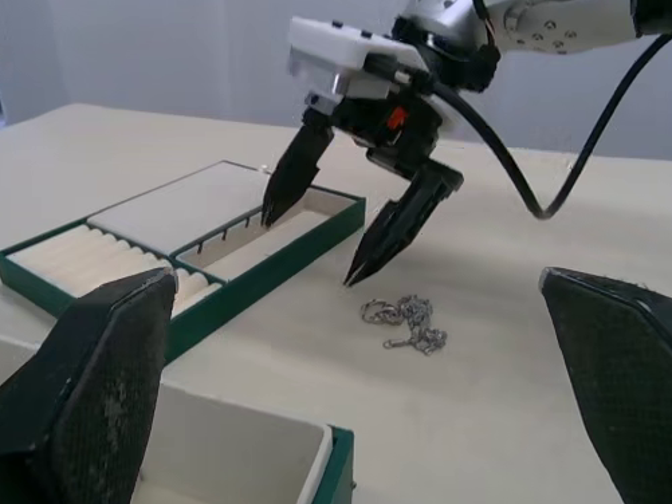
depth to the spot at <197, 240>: 35 centimetres
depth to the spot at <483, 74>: 29 centimetres
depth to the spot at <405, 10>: 30 centimetres
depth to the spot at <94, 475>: 6 centimetres
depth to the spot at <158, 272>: 9 centimetres
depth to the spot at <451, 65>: 29 centimetres
